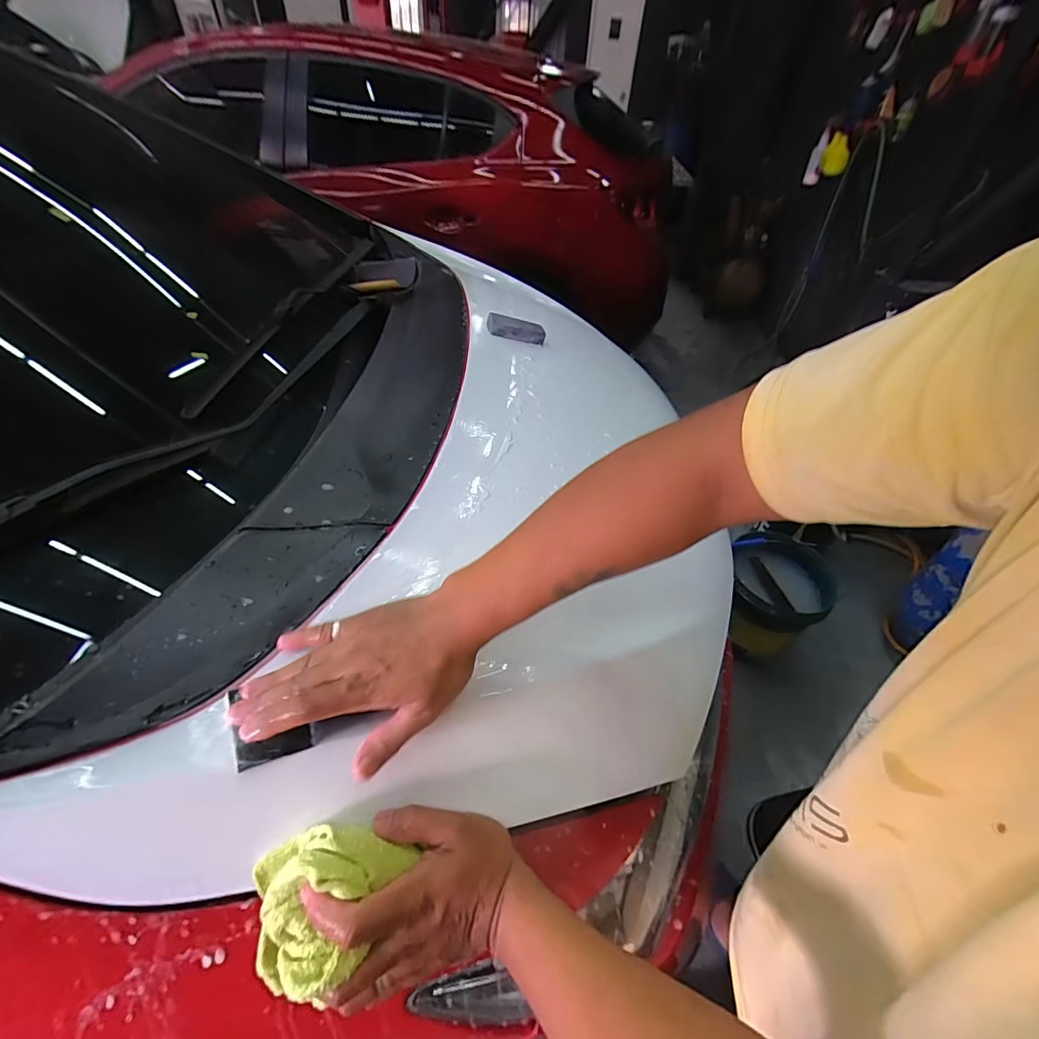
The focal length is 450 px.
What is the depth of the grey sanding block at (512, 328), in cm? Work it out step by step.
Edge pixels: (486, 322), (545, 337)
Physical size ≈ 11.6 cm
Size in the image = √((545 − 486)² + (337 − 322)²) = 61 px
Depth = focal length × physical size ÷ size in the image = 450 × 11.6 ÷ 61 = 85.6 cm
